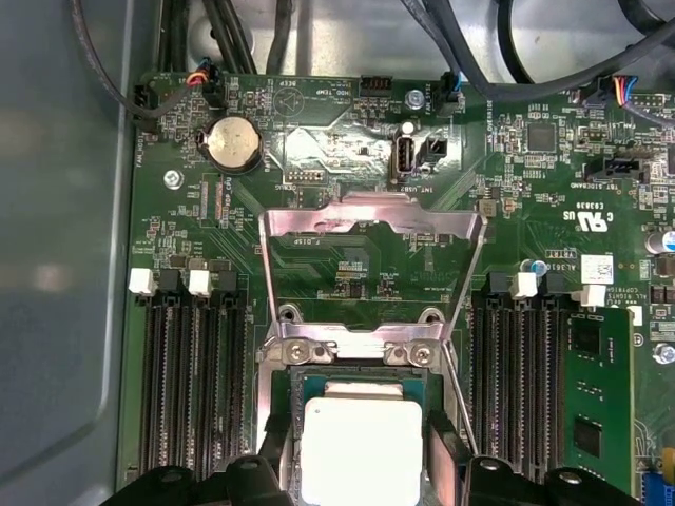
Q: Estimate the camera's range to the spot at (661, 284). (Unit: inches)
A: I'd estimate 6.5in.
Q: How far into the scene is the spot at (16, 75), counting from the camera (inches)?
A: It's 4.2in away.
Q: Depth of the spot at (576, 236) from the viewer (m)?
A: It's roughly 0.166m from the lens.
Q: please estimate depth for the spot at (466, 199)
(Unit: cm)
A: 16.6cm.
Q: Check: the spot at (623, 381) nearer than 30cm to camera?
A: Yep.
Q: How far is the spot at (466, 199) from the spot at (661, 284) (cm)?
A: Roughly 8.5cm in a straight line.
